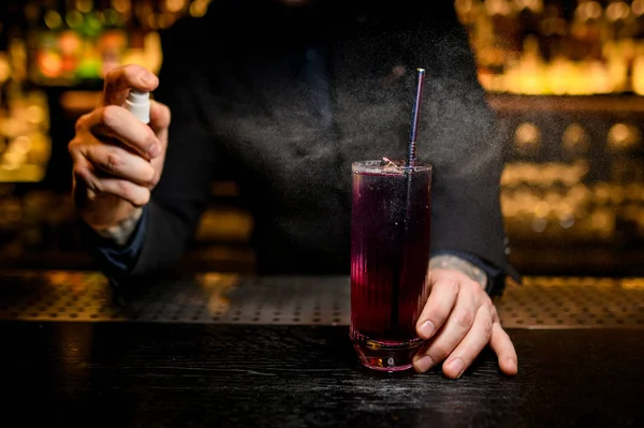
| the purple drinking straw width (real) | 0.5 centimetres. |
| true length of the glass rim | 6.3 centimetres. |
